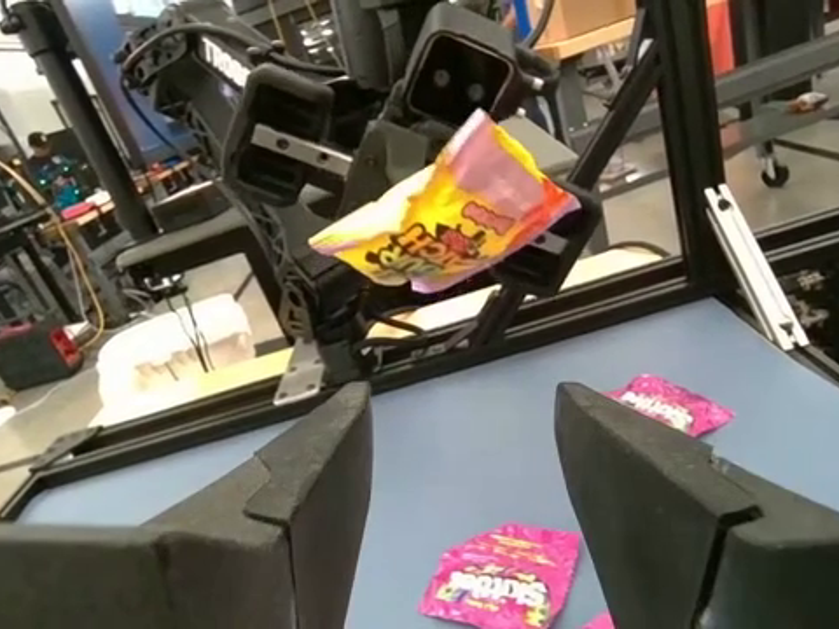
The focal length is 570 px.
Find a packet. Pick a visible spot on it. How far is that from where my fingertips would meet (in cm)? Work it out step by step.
Where the fingertips would meet: pixel (467, 418), depth ≈ 11.0 cm
Packet: pixel (471, 208), depth ≈ 17.6 cm
Forward = object depth − fingertip depth = 17.6 − 11.0 = 6.6 cm
Right of the fingertips ≈ 0.7 cm
Down from the fingertips ≈ -5.4 cm
Straight-line distance = √(forward² + right² + down²) = √(6.6² + 0.7² + (-5.4)²) = 8.6 cm
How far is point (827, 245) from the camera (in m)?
0.511
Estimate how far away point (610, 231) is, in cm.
230.8
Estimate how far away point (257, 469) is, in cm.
7.1
